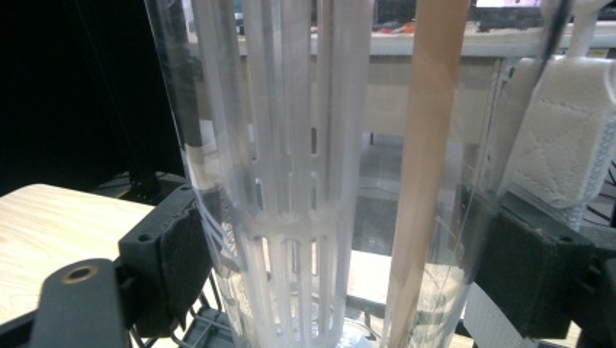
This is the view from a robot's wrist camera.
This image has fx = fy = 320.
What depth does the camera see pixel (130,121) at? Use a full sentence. Relative to the camera, pixel (130,121) sits at a depth of 1.272 m.
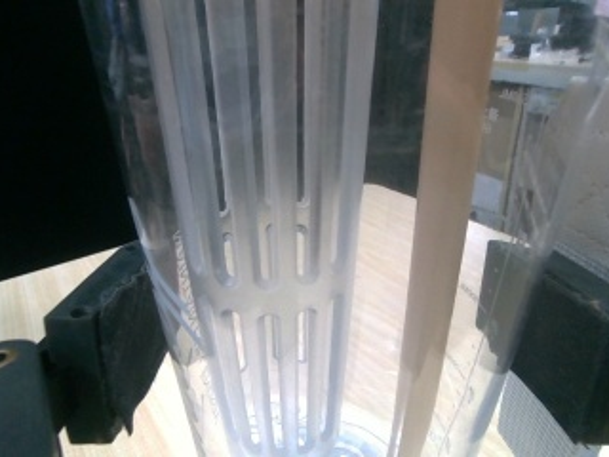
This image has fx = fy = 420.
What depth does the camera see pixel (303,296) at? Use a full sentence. Relative to the camera, pixel (303,296) sits at a depth of 0.070 m.
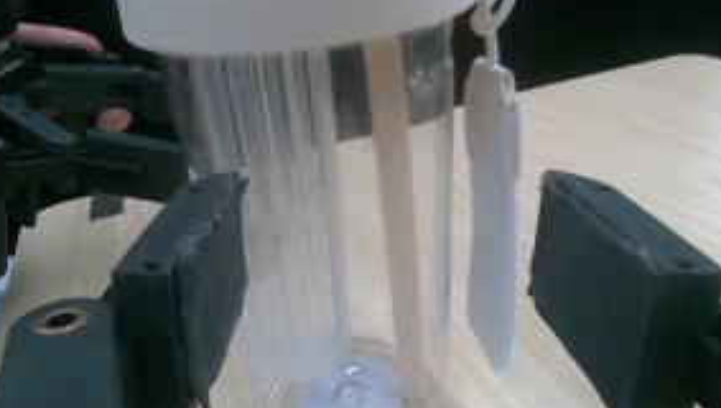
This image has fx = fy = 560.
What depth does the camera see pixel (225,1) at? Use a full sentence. Relative to the camera, pixel (225,1) sits at a depth of 0.099 m.
